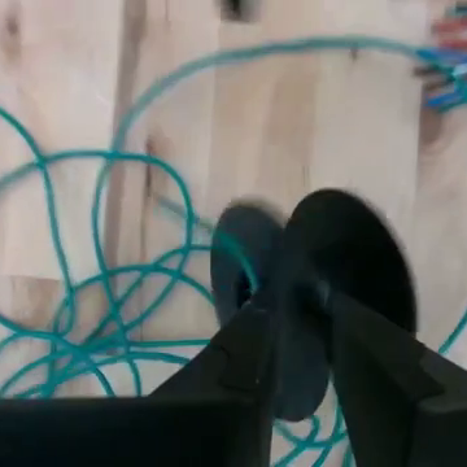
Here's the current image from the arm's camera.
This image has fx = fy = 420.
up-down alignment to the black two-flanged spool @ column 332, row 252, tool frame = Up by 1.2 cm.
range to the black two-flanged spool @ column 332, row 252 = 11.2 cm.
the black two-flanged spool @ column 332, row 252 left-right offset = Right by 0.8 cm.
